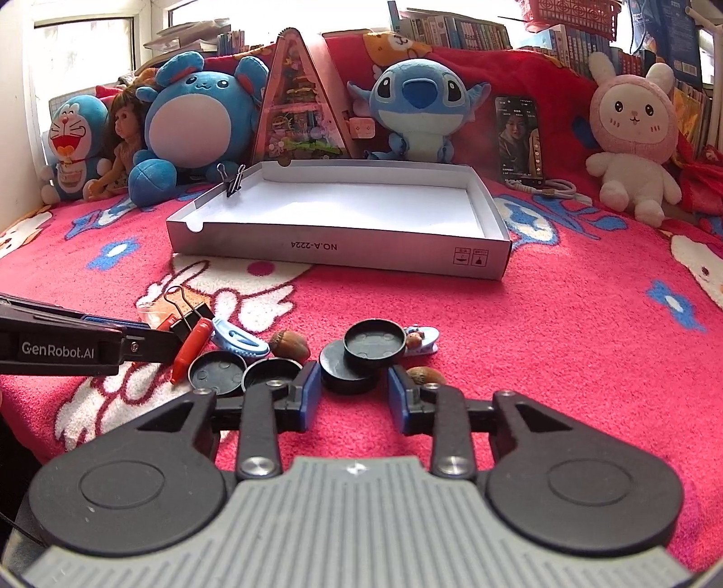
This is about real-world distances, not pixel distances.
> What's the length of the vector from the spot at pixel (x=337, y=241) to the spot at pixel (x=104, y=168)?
Going straight from the spot at pixel (x=337, y=241) to the spot at pixel (x=104, y=168) covers 63.2 centimeters.
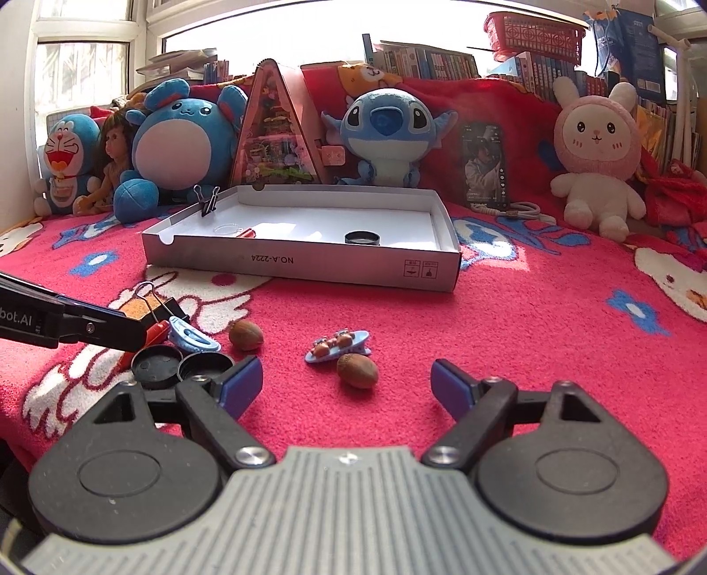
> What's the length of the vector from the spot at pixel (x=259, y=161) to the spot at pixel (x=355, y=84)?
Going straight from the spot at pixel (x=259, y=161) to the spot at pixel (x=355, y=84) covers 22.5 centimeters.
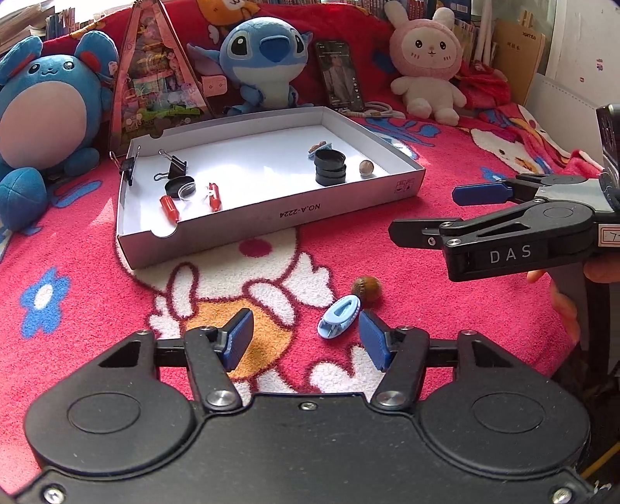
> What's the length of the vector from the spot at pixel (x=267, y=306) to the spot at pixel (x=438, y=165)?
Going straight from the spot at pixel (x=267, y=306) to the spot at pixel (x=438, y=165) covers 32.7 centimeters.
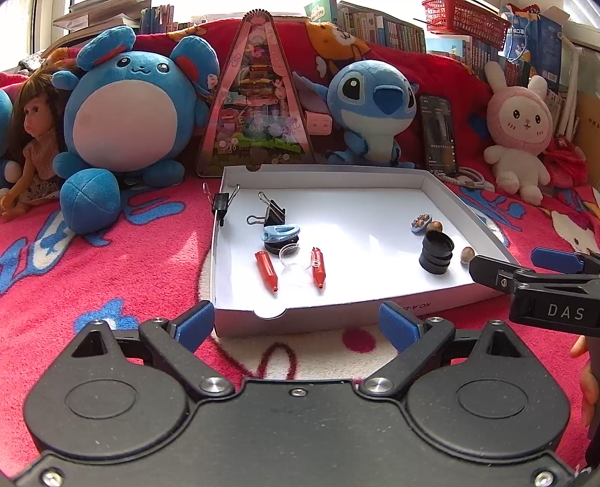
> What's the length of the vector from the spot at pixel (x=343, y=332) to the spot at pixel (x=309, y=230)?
Going straight from the spot at pixel (x=343, y=332) to the spot at pixel (x=309, y=230) covers 12.7 centimeters.
